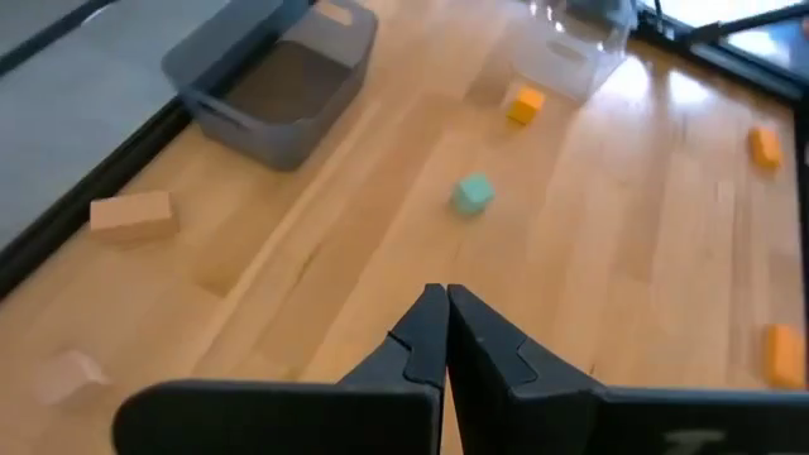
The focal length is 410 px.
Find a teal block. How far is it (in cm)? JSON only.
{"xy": [472, 194], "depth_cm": 42.9}
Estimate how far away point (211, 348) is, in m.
0.339
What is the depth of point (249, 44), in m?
0.472
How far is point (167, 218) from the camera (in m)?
0.359
